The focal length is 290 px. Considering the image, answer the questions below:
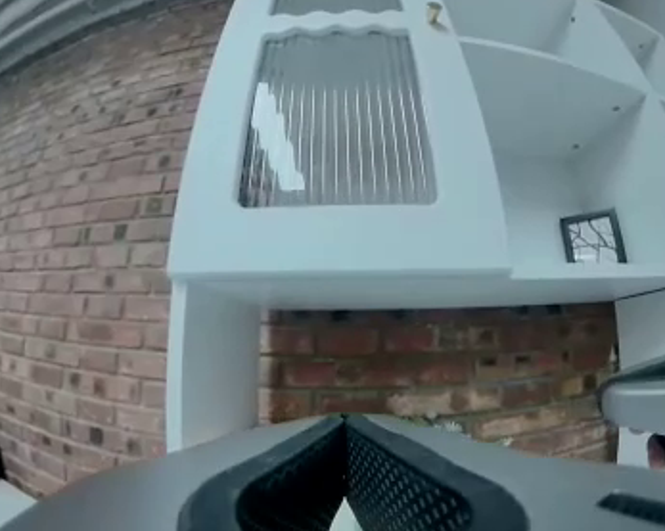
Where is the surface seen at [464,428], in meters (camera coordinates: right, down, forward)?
(0.248, 0.307, 0.470)

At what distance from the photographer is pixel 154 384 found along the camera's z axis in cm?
51.3

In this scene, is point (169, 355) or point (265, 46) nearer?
point (169, 355)

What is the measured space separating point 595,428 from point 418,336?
478mm

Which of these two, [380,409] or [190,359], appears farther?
[380,409]

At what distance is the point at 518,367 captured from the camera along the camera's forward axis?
493 millimetres

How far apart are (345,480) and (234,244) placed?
194 mm

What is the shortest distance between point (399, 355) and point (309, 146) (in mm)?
398

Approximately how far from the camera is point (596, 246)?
1.408 ft

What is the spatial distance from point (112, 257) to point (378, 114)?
0.651 metres

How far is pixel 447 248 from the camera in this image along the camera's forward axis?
0.226 m

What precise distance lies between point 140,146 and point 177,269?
2.098 ft

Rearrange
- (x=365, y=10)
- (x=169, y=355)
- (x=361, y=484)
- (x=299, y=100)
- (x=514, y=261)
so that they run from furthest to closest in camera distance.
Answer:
(x=514, y=261), (x=365, y=10), (x=299, y=100), (x=169, y=355), (x=361, y=484)

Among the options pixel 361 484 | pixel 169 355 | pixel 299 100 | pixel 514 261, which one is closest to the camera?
pixel 361 484

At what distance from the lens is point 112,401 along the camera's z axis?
50.4 centimetres

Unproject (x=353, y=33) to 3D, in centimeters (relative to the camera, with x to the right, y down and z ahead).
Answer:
(2.4, -28.5, 30.1)

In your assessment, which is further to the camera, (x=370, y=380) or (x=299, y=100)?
(x=370, y=380)

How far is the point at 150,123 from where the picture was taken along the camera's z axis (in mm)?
670

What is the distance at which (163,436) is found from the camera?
486 mm

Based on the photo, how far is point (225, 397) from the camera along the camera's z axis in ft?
1.008

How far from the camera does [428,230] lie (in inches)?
9.06

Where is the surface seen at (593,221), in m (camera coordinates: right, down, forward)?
(0.499, -0.089, 0.439)

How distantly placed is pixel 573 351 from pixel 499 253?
50.1 centimetres
